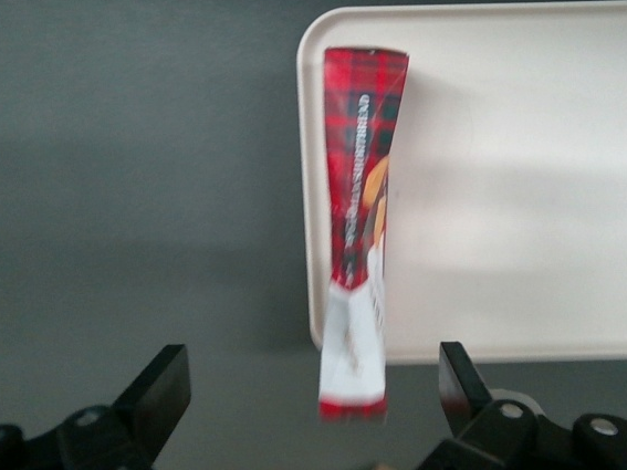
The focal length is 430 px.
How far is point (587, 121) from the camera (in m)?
0.31
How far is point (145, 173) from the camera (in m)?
0.32
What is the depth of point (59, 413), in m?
0.38
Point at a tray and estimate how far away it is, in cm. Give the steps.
Position in the image: (539, 160)
Edge pixels: (494, 6), (503, 361)
Size in pixels = sqrt((503 - 494)^2 + (361 - 6)^2) = 355 px
Physical size: about 27.2 cm
Distance from the camera = focal length * physical size / size in pixels = 430 * 27.2 / 355 = 32.9 cm
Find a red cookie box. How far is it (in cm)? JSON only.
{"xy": [356, 183], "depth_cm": 21.7}
